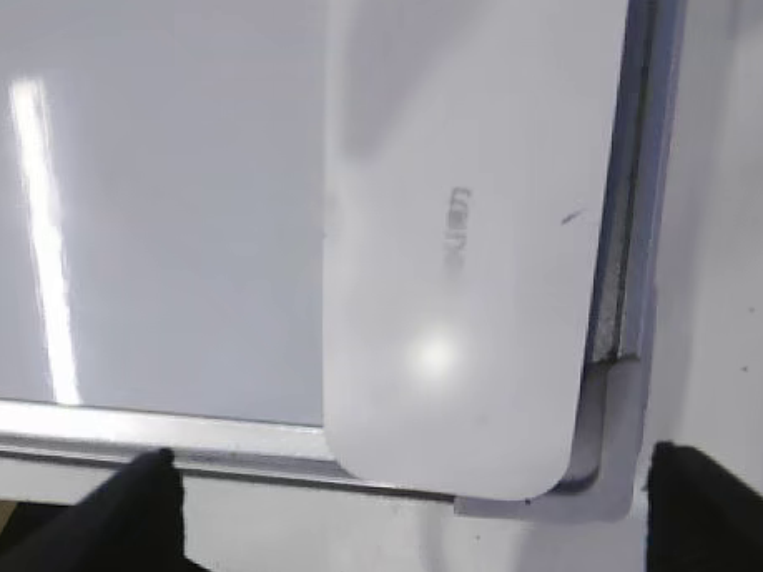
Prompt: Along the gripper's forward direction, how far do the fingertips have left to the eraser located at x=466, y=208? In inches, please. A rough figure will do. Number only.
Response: 3

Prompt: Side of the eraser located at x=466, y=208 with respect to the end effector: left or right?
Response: right

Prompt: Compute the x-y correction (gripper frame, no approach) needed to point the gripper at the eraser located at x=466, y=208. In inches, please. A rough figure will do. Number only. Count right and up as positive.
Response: [1, 1]

